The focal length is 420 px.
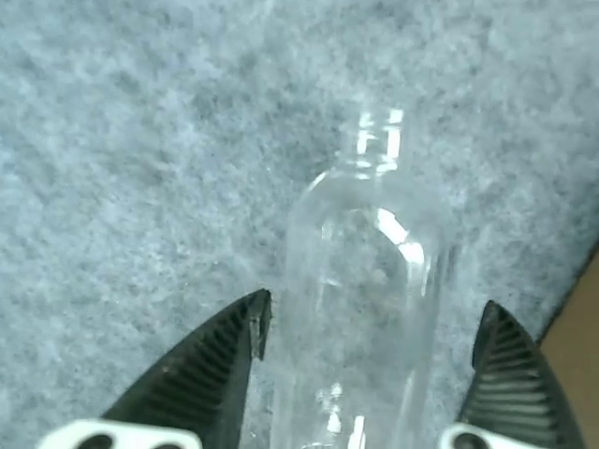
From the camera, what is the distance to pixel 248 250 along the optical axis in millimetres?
126

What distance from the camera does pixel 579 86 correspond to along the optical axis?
12.5 cm

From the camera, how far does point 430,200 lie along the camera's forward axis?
128 mm

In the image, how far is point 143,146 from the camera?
0.381ft

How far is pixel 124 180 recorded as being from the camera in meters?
0.118

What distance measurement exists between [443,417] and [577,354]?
47 mm

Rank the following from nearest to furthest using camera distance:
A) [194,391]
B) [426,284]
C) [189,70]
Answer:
[194,391], [189,70], [426,284]

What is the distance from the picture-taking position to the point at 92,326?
4.96 inches

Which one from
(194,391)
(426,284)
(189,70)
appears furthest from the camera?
(426,284)

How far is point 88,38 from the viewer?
4.30 inches

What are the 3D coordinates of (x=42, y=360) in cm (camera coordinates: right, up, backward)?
(-8.0, -4.1, -12.7)

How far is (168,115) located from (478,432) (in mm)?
103

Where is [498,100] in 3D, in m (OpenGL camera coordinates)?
(0.055, 0.036, -0.123)

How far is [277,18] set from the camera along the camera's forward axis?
0.113m

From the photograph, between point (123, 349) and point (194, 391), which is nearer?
point (194, 391)

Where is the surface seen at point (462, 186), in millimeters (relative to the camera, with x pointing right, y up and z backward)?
(46, 12, -128)

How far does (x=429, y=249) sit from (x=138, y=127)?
9.2 cm

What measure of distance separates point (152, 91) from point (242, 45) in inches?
1.07

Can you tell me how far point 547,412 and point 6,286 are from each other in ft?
0.458

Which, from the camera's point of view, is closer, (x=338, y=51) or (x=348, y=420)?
(x=338, y=51)

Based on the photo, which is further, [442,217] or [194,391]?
[442,217]

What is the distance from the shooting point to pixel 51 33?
0.354ft

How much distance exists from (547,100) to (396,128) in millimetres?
46
